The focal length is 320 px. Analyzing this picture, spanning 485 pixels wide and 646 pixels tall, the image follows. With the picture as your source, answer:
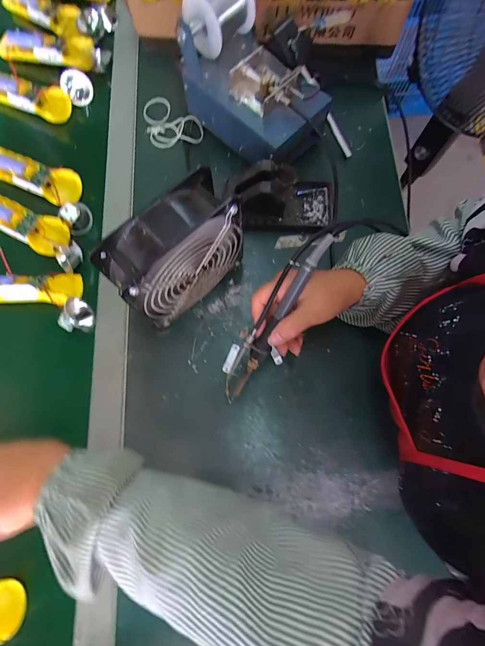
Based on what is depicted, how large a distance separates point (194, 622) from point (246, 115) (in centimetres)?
52.1

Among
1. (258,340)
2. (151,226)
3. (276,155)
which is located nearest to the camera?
(151,226)

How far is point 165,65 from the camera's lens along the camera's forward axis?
0.53m

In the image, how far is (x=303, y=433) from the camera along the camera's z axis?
0.38 m

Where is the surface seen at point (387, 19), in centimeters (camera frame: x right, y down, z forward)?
(21.6, -45.2, 47.0)

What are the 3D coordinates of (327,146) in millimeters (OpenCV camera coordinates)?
(125, -259, 461)

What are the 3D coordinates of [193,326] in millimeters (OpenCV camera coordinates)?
(-64, 5, 417)

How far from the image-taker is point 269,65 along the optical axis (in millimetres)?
431

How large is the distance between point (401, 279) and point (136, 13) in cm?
55.5

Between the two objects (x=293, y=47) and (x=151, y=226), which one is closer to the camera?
(x=151, y=226)

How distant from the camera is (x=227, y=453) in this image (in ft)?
1.24

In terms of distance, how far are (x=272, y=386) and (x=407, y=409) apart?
0.504 ft

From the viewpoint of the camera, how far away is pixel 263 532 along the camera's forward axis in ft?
0.89

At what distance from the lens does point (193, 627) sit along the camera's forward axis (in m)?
0.22

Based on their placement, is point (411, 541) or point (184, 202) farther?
point (411, 541)

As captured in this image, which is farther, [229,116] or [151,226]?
[229,116]

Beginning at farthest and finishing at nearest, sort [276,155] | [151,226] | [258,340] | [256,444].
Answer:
[276,155], [256,444], [258,340], [151,226]

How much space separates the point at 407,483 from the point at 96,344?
38.0cm

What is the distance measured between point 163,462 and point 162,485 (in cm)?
6.3

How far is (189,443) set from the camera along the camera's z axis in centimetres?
37.6

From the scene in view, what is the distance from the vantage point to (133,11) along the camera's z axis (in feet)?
1.57

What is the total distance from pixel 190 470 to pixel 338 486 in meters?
0.17

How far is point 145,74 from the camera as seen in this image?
1.657 ft
